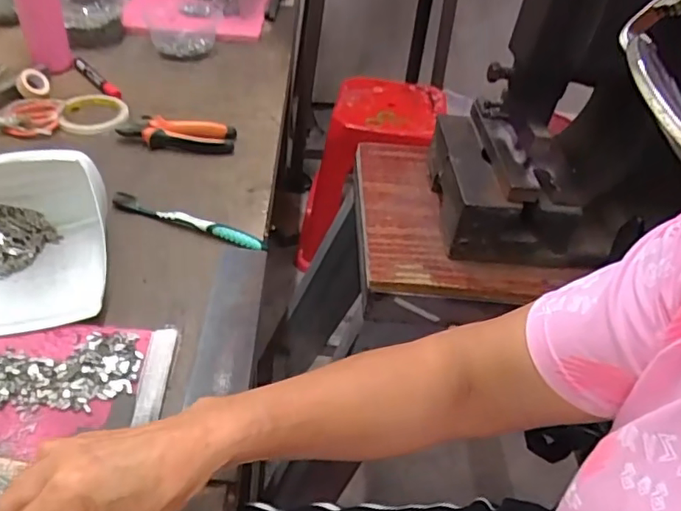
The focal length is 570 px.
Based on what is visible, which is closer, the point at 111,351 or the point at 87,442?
the point at 87,442

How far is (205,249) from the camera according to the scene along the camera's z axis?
1.894 ft

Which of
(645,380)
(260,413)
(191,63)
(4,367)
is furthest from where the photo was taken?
(191,63)

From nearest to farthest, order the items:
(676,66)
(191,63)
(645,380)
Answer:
1. (645,380)
2. (676,66)
3. (191,63)

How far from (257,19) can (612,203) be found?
725mm

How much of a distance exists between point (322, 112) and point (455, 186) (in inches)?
62.75

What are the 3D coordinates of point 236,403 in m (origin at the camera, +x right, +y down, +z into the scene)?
(-0.067, 0.096, 0.363)

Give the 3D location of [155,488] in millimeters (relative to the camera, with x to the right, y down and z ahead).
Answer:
(-104, 130, 311)

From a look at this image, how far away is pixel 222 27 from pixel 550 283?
70.9 cm

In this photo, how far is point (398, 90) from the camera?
1475 mm

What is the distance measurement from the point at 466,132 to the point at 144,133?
412 millimetres

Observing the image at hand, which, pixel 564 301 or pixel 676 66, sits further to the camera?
pixel 676 66

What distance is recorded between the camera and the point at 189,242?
58.4 centimetres

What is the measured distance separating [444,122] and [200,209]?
1.126ft

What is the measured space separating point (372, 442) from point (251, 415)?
9.3 cm

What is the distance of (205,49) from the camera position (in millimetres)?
959

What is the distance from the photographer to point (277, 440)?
14.10 inches

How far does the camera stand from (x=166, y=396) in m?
0.448

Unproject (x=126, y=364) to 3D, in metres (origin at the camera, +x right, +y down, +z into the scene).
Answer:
(-0.174, 0.088, 0.446)

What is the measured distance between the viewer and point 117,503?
30.3 cm

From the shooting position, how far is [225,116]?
0.785m

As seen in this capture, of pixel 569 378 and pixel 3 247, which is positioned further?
pixel 3 247

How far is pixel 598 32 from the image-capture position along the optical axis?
0.530m
